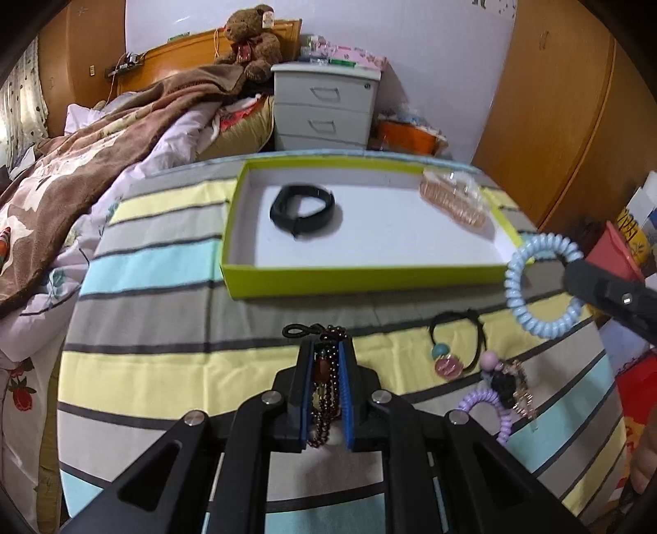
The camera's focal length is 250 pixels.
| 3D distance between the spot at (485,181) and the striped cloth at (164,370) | 49.4 centimetres |
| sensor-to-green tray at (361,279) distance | 16.8 centimetres |
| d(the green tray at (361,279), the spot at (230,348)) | 9.8 centimetres |
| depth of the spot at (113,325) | 14.5 centimetres |
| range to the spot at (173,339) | 14.8 centimetres |
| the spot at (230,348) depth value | 15.0 centimetres |
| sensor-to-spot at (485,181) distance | 34.6 centimetres |
